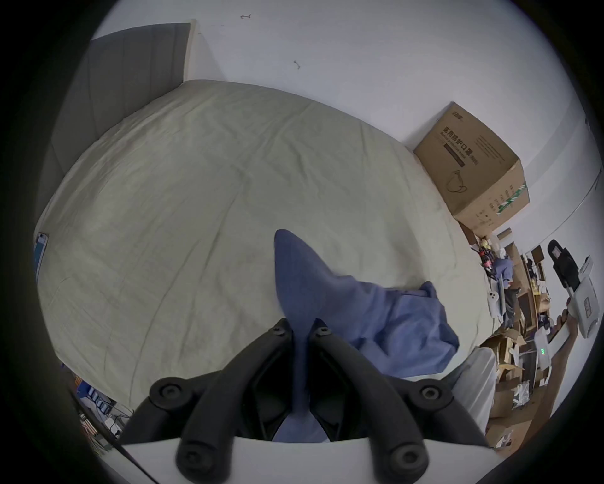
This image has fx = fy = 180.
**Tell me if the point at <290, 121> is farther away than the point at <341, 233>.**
Yep

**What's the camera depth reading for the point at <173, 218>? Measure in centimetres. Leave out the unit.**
24

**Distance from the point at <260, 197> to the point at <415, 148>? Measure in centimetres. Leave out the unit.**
124

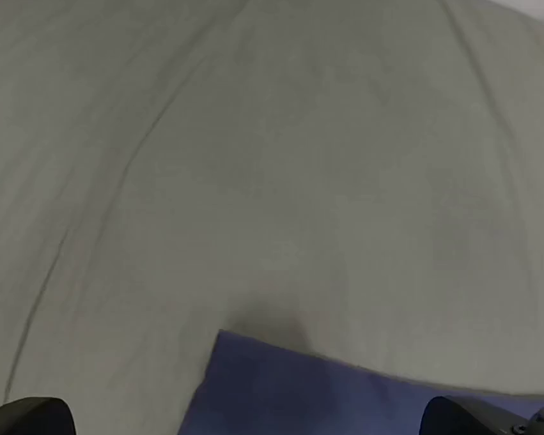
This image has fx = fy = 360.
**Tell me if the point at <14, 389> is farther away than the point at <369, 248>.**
Nope

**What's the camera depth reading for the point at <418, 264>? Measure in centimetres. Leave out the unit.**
19

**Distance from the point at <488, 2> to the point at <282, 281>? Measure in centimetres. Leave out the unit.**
75

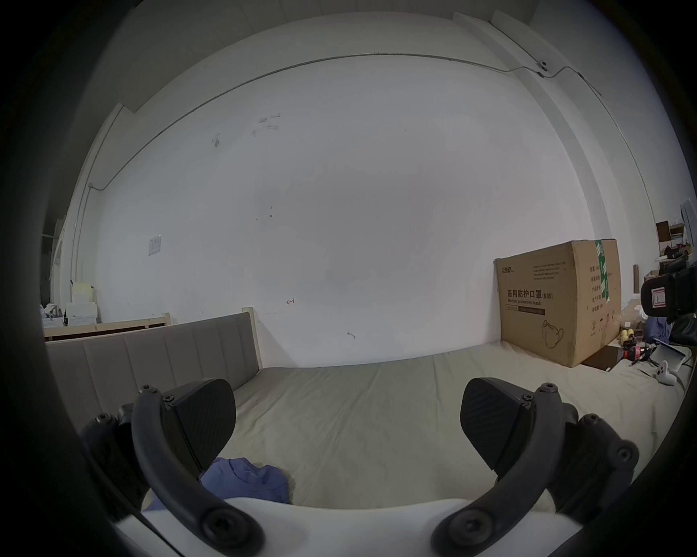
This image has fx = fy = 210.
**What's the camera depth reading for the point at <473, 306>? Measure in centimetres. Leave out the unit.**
106

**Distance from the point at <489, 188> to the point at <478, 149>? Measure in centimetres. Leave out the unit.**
31

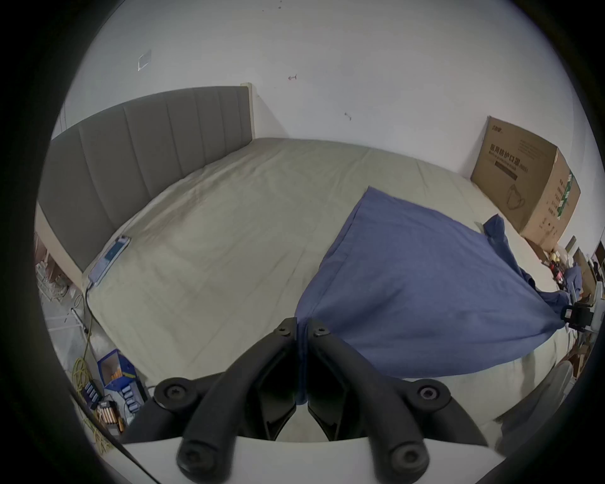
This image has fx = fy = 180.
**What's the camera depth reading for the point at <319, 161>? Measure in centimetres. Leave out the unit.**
64

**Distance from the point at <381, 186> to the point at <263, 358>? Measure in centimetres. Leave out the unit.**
55

